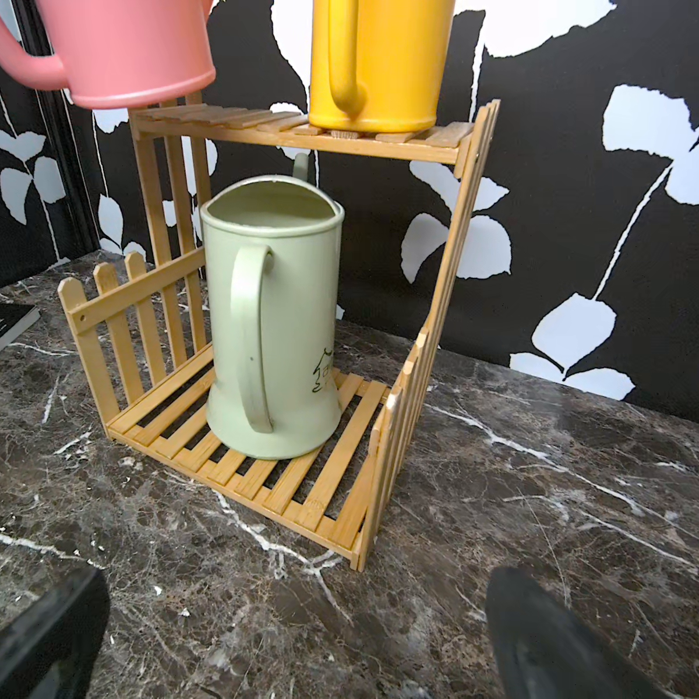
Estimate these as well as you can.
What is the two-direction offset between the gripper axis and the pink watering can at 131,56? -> Left by 92 mm and up by 131 mm
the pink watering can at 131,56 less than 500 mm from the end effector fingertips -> Yes
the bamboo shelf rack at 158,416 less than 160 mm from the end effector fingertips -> No
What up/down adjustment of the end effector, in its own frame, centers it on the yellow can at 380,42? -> Up by 142 mm
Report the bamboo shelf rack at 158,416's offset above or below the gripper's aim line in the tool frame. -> Down by 161 mm
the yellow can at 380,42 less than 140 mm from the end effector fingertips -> No
